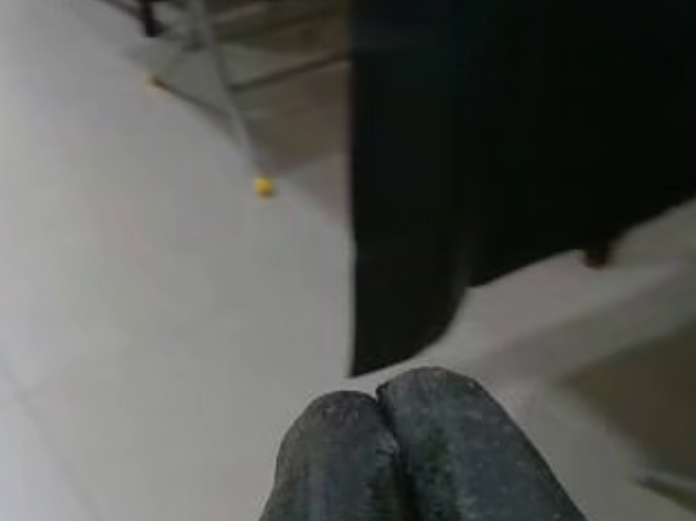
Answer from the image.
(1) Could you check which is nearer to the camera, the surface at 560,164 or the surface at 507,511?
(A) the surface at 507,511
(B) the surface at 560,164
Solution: A
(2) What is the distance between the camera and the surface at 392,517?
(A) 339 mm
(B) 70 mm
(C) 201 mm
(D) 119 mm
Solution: B
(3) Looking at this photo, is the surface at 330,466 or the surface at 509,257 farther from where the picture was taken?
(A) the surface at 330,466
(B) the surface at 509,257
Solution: B
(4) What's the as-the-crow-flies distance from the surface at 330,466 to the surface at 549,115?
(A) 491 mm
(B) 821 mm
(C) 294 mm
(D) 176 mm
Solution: B
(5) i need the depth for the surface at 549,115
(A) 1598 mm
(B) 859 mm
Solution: B
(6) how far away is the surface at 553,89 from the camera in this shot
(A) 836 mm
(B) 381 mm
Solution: A
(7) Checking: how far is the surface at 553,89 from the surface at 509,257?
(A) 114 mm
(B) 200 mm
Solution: B
